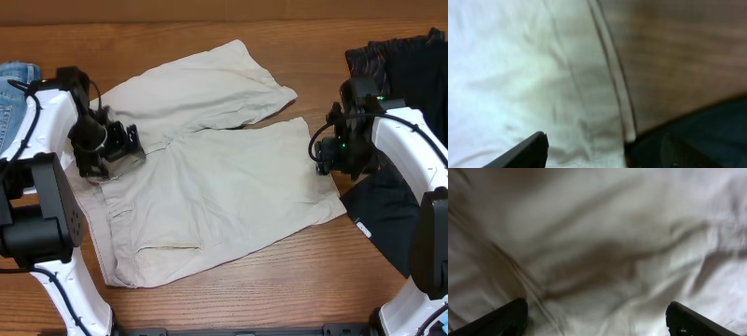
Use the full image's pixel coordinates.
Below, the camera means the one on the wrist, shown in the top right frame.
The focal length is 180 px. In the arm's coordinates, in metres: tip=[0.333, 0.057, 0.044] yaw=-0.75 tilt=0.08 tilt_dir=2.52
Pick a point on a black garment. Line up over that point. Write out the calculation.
Black garment: at (735, 121)
Going straight down, the gripper lands at: (609, 91)
Gap right in the image: about 0.101 m
Gap up in the image: about -0.018 m
Image right, in the arm's axes = (cos(yaw), sin(yaw)) = (cos(-0.75), sin(-0.75)) = (0.732, -0.682)
Image up, in the arm's axes = (-sin(yaw), cos(yaw)) = (0.682, 0.732)
Move = gap right * image right + gap up * image up = 0.101 * (0.732, -0.682) + (-0.018) * (0.682, 0.732) = (0.062, -0.082) m
Goal = tip + move = (0.333, 0.057) + (0.062, -0.082) = (0.395, -0.025) m
Length of the move = sqrt(0.062^2 + (-0.082)^2) = 0.103 m
Lined up already (within 0.02 m)? 0.103 >= 0.02, so no
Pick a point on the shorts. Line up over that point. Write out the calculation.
Shorts: at (514, 50)
Going straight down, the gripper lands at: (609, 91)
Gap right in the image: about -0.077 m
Gap up in the image: about 0.031 m
Image right, in the arm's axes = (cos(yaw), sin(yaw)) = (cos(-0.75), sin(-0.75)) = (0.732, -0.682)
Image up, in the arm's axes = (-sin(yaw), cos(yaw)) = (0.682, 0.732)
Move = gap right * image right + gap up * image up = -0.077 * (0.732, -0.682) + 0.031 * (0.682, 0.732) = (-0.035, 0.075) m
Goal = tip + move = (0.333, 0.057) + (-0.035, 0.075) = (0.298, 0.132) m
Length of the move = sqrt((-0.035)^2 + 0.075^2) = 0.083 m
Lined up already (within 0.02 m)? 0.083 >= 0.02, so no
